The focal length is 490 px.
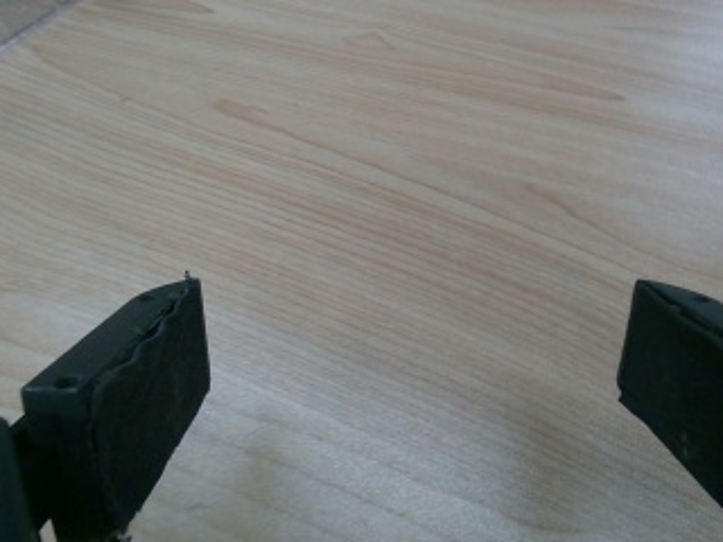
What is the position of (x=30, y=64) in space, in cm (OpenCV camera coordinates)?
(-13.4, -8.4, 20.0)

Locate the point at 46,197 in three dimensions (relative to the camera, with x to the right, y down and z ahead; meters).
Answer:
(-0.103, -0.024, 0.162)

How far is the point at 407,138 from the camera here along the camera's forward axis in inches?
6.81

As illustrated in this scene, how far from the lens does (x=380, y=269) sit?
0.144 meters

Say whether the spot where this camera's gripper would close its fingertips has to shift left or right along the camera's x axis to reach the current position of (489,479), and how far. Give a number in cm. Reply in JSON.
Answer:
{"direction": "right", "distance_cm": 1.8}

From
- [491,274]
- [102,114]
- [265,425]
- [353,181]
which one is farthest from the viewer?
[102,114]

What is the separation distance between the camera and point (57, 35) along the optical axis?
211 millimetres

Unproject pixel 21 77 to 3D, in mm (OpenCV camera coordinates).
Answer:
(-134, -77, 196)

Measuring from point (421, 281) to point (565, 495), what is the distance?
0.065 meters

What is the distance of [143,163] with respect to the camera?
16.9cm

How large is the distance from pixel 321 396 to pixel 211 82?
0.134 m

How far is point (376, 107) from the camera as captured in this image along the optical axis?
0.182m

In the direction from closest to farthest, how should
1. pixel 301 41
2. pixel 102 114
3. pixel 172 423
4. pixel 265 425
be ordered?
1. pixel 172 423
2. pixel 265 425
3. pixel 102 114
4. pixel 301 41

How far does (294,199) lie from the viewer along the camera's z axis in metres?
0.159

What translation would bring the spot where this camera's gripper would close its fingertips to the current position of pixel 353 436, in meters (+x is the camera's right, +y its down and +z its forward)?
(-0.013, 0.034, 0.007)

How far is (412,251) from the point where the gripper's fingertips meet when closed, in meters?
0.037

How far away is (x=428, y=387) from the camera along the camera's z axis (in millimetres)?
125

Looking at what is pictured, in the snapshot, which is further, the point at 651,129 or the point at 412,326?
the point at 651,129

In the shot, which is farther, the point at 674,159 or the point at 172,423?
the point at 674,159

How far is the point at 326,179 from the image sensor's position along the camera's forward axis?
16.3 centimetres

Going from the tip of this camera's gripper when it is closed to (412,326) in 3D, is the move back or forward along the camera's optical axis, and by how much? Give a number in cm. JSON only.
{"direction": "forward", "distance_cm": 2.2}

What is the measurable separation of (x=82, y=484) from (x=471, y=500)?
0.268 feet

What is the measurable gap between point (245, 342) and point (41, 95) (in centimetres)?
13.8

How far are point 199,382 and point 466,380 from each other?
0.221 feet

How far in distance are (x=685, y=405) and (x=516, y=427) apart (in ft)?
0.158

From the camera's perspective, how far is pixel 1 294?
5.61 inches
